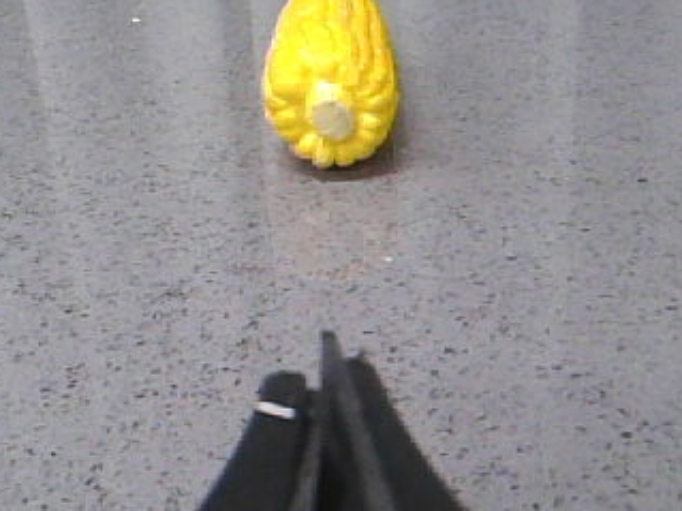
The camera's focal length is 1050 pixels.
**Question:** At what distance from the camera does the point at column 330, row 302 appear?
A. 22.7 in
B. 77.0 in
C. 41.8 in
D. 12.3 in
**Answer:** D.

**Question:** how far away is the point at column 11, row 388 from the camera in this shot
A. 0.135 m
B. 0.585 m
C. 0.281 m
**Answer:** C.

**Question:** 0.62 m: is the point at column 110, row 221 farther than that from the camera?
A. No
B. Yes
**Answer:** A.

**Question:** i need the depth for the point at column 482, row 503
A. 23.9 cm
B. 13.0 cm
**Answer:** A.

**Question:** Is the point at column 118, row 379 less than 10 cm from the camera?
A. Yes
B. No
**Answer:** B.

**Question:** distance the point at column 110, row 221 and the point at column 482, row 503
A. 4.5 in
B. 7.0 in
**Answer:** B.

